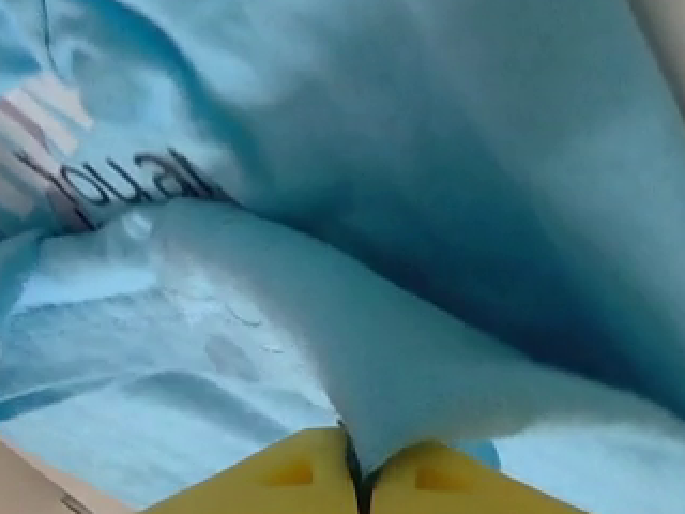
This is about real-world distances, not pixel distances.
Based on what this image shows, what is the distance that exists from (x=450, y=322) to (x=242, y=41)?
0.05m

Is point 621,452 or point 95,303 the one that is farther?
point 95,303

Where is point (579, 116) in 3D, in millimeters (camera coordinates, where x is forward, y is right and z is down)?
(95, 27, -16)

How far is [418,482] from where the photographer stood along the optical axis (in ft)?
0.27

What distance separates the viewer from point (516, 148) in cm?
10.3

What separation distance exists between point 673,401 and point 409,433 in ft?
0.17

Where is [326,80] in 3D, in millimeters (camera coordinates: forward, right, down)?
(114, -2, -24)

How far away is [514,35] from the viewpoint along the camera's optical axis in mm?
91

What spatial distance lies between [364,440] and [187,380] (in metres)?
0.14

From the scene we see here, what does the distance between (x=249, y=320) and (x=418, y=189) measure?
0.04m

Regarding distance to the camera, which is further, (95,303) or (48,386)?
(48,386)

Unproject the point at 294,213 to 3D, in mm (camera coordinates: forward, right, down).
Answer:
(138, -8, -7)

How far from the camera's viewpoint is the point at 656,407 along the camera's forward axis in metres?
0.12

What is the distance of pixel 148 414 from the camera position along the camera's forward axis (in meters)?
0.25

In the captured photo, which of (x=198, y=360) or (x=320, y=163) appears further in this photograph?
(x=198, y=360)

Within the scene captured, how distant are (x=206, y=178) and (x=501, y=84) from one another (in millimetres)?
66

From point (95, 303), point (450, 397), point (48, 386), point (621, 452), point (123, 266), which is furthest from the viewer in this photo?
point (48, 386)

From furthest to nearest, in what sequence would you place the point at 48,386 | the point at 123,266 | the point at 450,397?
the point at 48,386 > the point at 123,266 > the point at 450,397

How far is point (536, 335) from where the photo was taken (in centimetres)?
13.0

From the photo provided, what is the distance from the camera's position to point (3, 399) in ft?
0.80

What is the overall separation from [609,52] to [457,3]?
18 mm

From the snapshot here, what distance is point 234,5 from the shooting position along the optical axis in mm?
111

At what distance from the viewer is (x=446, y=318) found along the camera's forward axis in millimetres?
116
